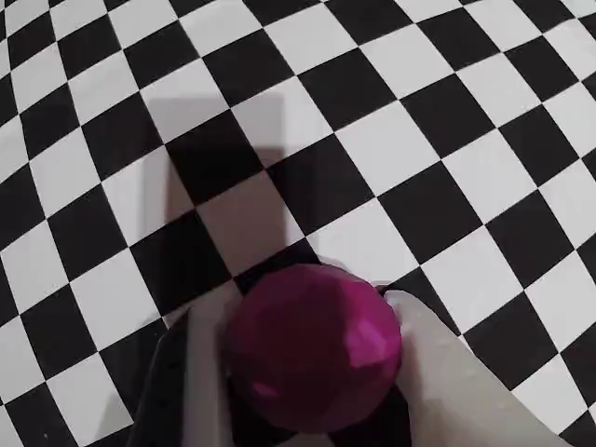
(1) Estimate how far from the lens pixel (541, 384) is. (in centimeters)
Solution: The camera is 11.5 centimeters from pixel (541, 384).
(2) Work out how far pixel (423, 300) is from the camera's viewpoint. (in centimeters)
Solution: That's 12.1 centimeters.
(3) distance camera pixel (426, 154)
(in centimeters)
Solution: It's 13.1 centimeters away.
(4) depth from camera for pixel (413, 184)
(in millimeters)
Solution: Somewhere near 129 millimeters.
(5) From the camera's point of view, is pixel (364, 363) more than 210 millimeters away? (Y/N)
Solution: N
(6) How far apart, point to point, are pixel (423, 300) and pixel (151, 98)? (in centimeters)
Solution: 9.2 centimeters
